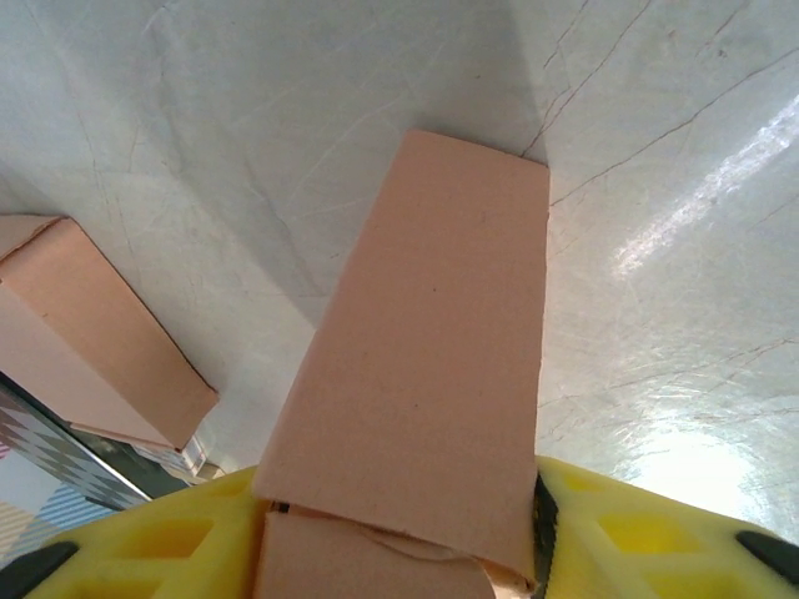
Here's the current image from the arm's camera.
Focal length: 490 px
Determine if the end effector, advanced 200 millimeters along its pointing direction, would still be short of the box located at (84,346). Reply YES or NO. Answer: NO
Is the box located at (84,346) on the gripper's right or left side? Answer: Left, that's it.
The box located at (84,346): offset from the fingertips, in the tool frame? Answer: It's 154 millimeters left, 53 millimeters down and 136 millimeters forward.
